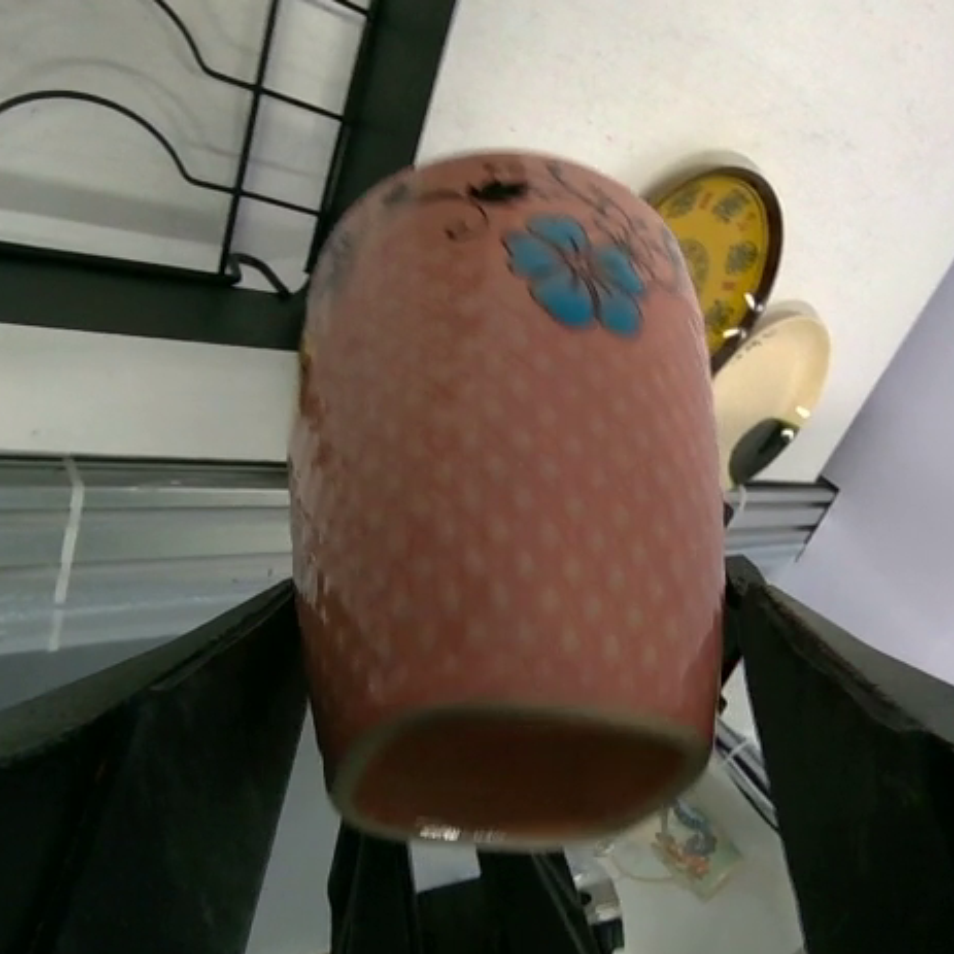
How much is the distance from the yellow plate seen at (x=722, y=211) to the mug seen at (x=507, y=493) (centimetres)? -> Just about 42.3 centimetres.
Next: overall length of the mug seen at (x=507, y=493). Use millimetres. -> It comes to about 107 millimetres.
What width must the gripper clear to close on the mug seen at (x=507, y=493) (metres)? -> It measures about 0.063 metres.
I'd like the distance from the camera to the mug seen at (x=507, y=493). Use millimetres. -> It's about 98 millimetres away.
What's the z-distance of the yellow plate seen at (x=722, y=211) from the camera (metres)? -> The depth is 0.472 metres.
